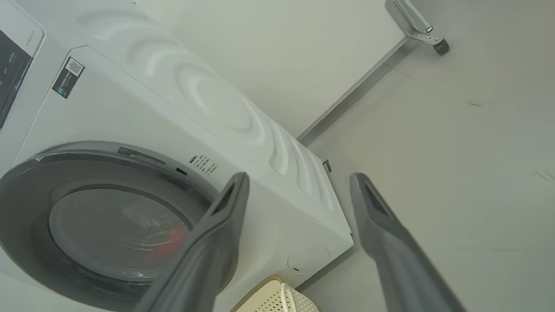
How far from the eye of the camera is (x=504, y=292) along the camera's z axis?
0.379 metres

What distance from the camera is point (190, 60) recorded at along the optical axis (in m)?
0.753

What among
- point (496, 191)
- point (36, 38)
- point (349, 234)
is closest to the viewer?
point (36, 38)

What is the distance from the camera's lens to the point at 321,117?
1.142 m

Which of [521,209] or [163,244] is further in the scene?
[163,244]

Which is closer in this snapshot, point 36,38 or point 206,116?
point 36,38

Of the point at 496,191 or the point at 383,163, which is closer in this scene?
the point at 496,191

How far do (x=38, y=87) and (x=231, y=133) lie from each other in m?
0.319

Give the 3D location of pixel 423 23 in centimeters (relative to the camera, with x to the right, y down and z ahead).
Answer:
(55.8, -50.6, 100.5)

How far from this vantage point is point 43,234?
53.7 centimetres

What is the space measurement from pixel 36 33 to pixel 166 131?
20.9 centimetres

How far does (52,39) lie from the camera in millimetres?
376

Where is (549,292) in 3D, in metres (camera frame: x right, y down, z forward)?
(0.405, 0.201, 0.337)

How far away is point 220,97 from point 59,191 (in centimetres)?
40.9

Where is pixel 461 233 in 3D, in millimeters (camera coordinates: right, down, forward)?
(368, 155, 490)

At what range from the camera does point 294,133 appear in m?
1.162

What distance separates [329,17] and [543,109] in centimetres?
69.3

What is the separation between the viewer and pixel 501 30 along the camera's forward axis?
2.470ft

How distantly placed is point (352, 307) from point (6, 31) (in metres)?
0.784

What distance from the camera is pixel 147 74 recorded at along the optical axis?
494mm

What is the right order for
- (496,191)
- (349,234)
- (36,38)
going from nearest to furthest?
(36,38)
(496,191)
(349,234)

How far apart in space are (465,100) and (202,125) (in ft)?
2.263

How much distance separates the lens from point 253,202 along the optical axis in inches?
21.13
